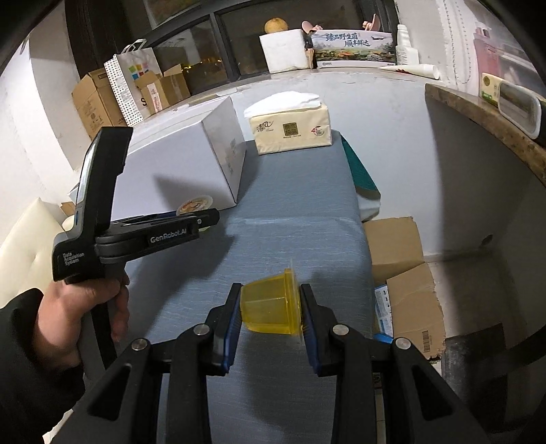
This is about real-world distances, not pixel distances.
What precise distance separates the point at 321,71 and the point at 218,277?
0.495 m

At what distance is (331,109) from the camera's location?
411mm

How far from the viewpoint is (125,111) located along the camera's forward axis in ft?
2.220

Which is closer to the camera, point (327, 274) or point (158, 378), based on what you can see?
point (158, 378)

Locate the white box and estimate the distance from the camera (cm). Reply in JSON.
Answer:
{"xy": [177, 164], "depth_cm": 21.7}

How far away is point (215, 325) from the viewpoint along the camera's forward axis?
83mm

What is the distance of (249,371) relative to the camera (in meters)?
0.129

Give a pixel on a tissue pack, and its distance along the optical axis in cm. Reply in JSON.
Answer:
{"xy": [290, 128], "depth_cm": 31.8}

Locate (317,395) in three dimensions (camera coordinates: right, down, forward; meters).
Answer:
(0.032, 0.106, 0.108)

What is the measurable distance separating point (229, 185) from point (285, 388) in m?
0.222

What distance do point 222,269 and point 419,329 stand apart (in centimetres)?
55.4

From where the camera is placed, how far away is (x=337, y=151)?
31.8cm

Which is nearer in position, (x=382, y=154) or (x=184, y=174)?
(x=184, y=174)

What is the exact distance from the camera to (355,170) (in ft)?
1.611

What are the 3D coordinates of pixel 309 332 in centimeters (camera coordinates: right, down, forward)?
(1.8, 4.3, 8.6)

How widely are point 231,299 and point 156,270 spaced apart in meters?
0.164

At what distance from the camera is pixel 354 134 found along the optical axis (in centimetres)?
44.5

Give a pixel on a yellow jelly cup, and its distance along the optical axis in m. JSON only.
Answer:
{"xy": [269, 307], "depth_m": 0.103}

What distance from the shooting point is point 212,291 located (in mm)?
186

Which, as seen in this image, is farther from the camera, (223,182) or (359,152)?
(359,152)
